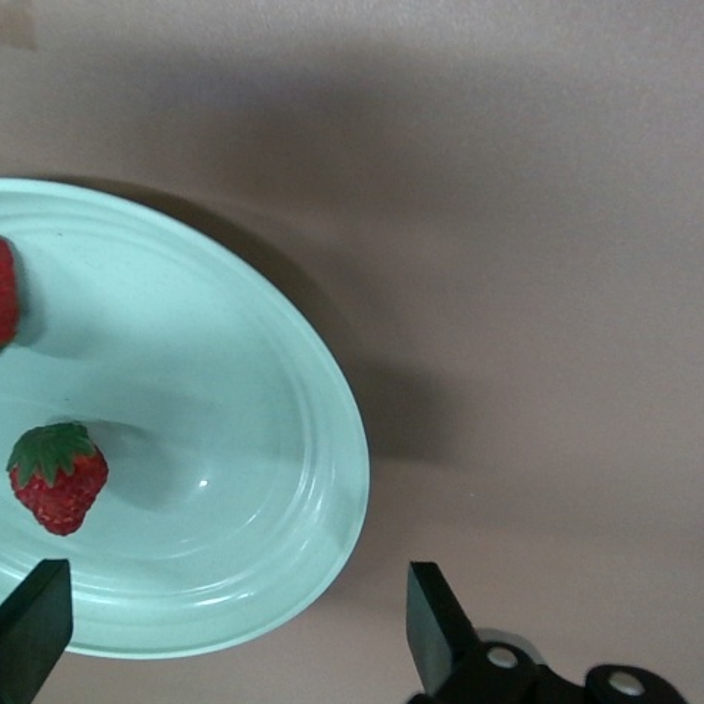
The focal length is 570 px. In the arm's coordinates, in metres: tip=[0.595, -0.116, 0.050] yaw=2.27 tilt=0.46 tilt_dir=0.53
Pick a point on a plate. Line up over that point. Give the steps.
Plate: pixel (211, 396)
Going straight down, the gripper lands at: (259, 455)
Gap right in the picture ≈ -0.016 m
Gap up in the picture ≈ 0.025 m
Picture right, in the arm's axes = (cos(yaw), sin(yaw)) = (cos(2.27), sin(2.27)) = (-0.644, 0.765)
Picture up, in the arm's axes = (-sin(yaw), cos(yaw)) = (-0.765, -0.644)
Move = gap right × picture right + gap up × picture up = -0.016 × (-0.644, 0.765) + 0.025 × (-0.765, -0.644) = (-0.009, -0.028) m
Target = tip + move = (0.595, -0.116) + (-0.009, -0.028) = (0.586, -0.144) m
Length of the move = √((-0.009)² + (-0.028)²) = 0.029 m
Lined up before the move (within 0.02 m)? 0.029 ≥ 0.02, so no
